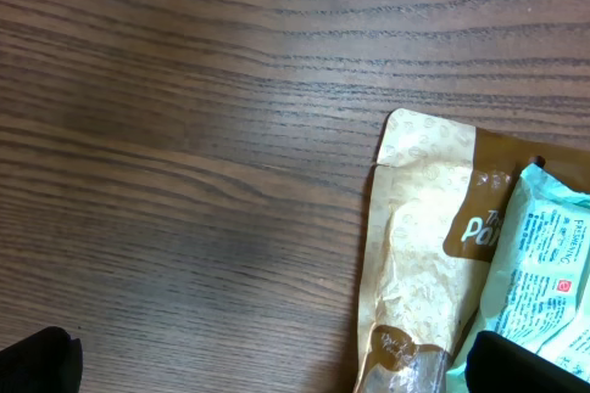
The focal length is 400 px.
Operator: Of left or right, which half of the picture lacks the pale green packet located at (567, 295)?
Robot: left
Operator: A hand reaching in from which edge of the photo is more likely to knock the pale green packet located at (567, 295), left or right?
Robot: right
